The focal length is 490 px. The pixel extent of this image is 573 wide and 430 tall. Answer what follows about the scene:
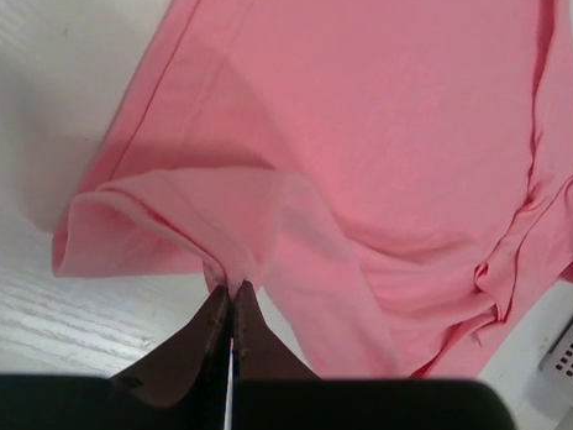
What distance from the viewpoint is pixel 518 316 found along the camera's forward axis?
0.470m

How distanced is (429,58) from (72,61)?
0.200 metres

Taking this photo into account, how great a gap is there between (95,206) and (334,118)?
13.2cm

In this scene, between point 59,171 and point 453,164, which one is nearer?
point 59,171

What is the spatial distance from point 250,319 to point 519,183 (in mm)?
353

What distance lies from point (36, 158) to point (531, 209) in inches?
15.06

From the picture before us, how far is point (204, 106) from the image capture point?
213mm

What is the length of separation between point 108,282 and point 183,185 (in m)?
0.056

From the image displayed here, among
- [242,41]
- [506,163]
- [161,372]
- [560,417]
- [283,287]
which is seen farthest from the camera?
[560,417]

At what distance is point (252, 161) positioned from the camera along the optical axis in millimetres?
238

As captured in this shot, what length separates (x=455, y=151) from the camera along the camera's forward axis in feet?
1.103

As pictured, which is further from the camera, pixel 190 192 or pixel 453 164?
pixel 453 164

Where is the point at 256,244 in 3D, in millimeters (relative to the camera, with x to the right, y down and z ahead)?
(-15, 14, 232)

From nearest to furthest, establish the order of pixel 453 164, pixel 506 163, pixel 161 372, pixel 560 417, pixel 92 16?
pixel 161 372, pixel 92 16, pixel 453 164, pixel 506 163, pixel 560 417

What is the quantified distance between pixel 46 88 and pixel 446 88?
0.760 ft

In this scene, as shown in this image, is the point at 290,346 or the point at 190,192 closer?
the point at 190,192

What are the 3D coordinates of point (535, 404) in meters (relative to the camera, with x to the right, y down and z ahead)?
(0.345, 0.264, 0.683)

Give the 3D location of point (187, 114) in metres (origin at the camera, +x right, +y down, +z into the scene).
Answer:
(-0.043, -0.043, 0.209)

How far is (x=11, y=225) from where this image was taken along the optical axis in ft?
0.594

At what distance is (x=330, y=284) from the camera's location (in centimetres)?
28.6

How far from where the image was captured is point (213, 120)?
218 mm

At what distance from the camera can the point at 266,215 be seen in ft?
0.776

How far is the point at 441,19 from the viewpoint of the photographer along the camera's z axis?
0.283m
